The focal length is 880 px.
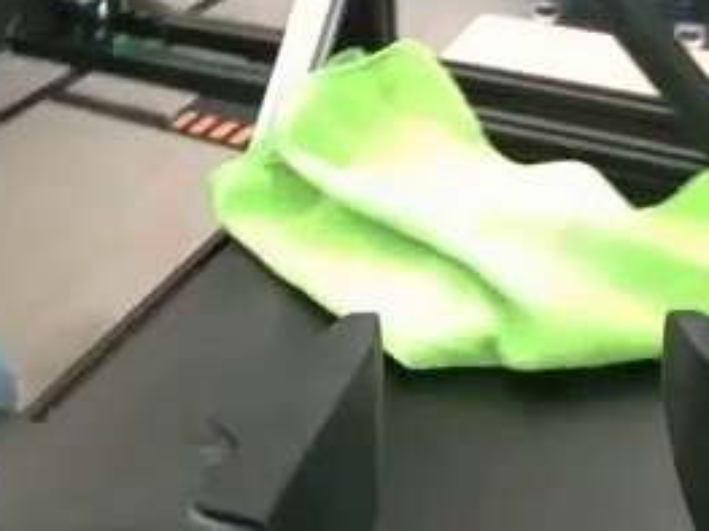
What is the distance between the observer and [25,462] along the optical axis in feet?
1.086

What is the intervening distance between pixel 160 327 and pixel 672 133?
11.24 inches

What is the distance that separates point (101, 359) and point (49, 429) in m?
0.038

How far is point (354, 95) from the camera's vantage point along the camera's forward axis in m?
0.420

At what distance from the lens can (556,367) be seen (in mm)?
335

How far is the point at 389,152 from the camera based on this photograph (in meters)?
0.405

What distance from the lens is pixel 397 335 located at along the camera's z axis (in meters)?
0.348

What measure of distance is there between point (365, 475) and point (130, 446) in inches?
9.82

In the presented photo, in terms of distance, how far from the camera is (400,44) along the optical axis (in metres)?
0.451

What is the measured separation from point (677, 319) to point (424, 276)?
0.843ft

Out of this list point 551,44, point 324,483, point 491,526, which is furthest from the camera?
point 551,44

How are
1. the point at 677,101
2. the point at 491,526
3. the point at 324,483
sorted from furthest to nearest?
the point at 677,101 → the point at 491,526 → the point at 324,483

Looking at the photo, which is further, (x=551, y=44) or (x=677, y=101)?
(x=551, y=44)

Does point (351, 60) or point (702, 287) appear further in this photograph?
point (351, 60)

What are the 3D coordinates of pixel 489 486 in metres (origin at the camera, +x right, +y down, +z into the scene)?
(0.047, 0.076, 0.306)

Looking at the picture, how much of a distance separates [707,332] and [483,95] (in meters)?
0.429

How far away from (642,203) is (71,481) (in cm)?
28.4

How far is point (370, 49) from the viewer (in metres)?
0.471

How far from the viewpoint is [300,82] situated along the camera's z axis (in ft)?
1.395

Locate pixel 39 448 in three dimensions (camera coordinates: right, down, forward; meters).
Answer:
(-0.114, 0.066, 0.335)

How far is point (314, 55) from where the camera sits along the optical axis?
44.0 cm

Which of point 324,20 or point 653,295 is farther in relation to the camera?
point 324,20

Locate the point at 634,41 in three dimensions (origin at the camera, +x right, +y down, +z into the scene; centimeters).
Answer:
(13.2, -10.5, 39.5)
